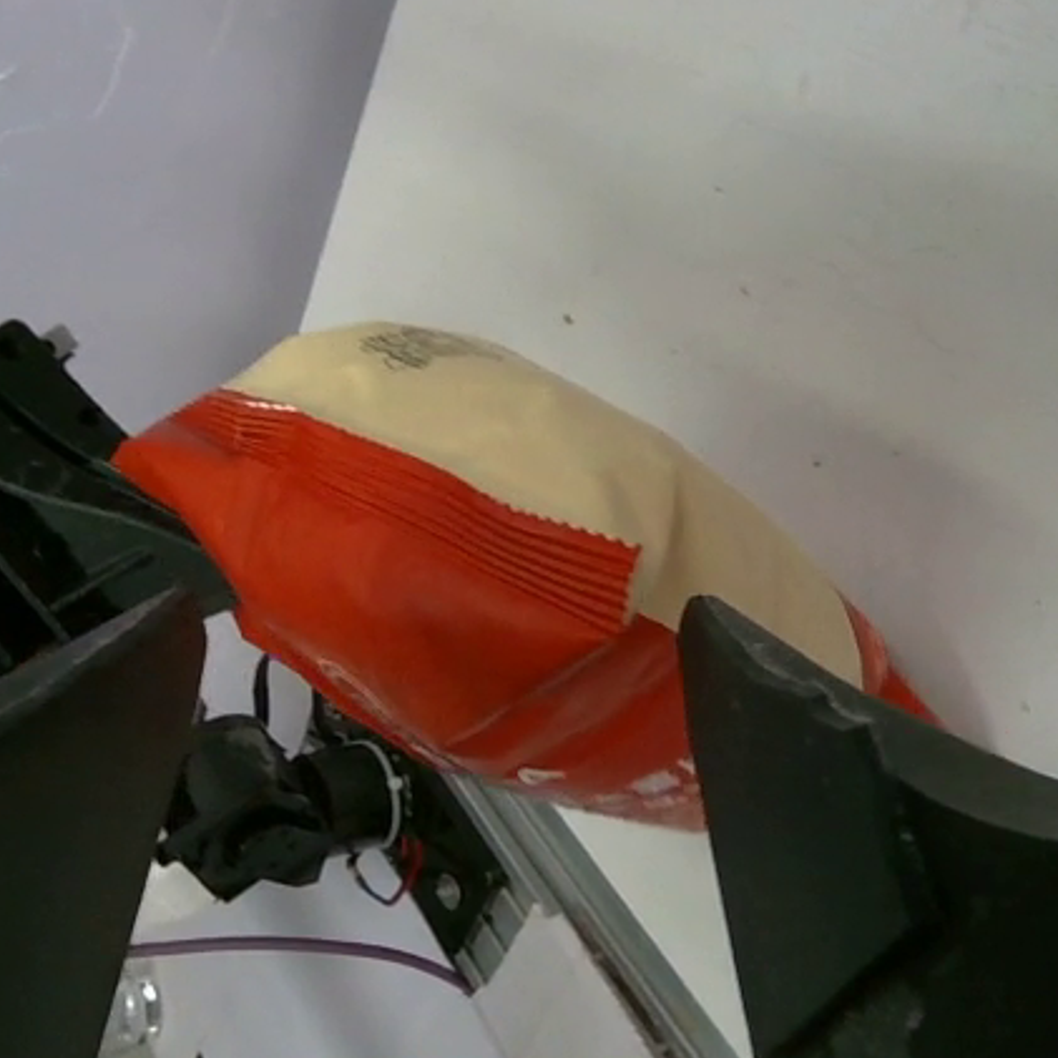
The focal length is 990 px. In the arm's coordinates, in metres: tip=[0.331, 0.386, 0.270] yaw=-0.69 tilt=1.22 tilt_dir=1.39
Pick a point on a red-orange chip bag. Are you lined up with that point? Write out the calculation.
Red-orange chip bag: at (451, 536)
Going straight down, the gripper lands at: (597, 613)
Offset right in the image ~ -0.026 m
Offset up in the image ~ 0.014 m
Image right, in the arm's axes = (cos(yaw), sin(yaw)) = (cos(-0.69), sin(-0.69)) = (0.771, -0.637)
Image up, in the arm's axes = (-sin(yaw), cos(yaw)) = (0.637, 0.771)
Move = offset right * image right + offset up * image up = -0.026 * (0.771, -0.637) + 0.014 * (0.637, 0.771) = (-0.011, 0.027) m
Target = tip + move = (0.331, 0.386) + (-0.011, 0.027) = (0.320, 0.413) m
Distance to move = sqrt((-0.011)**2 + 0.027**2) = 0.029 m
Lined up (within 0.02 m)? 0.029 >= 0.02, so no
